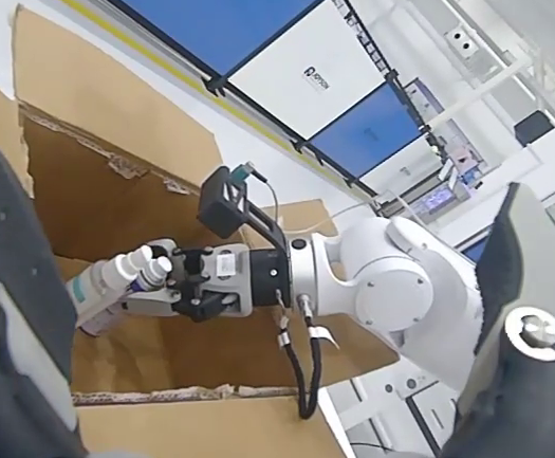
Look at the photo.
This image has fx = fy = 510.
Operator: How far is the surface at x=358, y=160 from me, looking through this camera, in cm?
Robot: 553.8 centimetres
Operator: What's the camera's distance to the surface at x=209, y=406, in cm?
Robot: 37.4 centimetres
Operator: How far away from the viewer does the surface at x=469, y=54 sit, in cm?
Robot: 667.8 centimetres
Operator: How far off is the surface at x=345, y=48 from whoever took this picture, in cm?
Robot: 377.9 centimetres
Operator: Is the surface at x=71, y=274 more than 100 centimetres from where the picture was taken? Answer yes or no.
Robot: no
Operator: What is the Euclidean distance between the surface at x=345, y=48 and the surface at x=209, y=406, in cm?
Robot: 377.2 centimetres
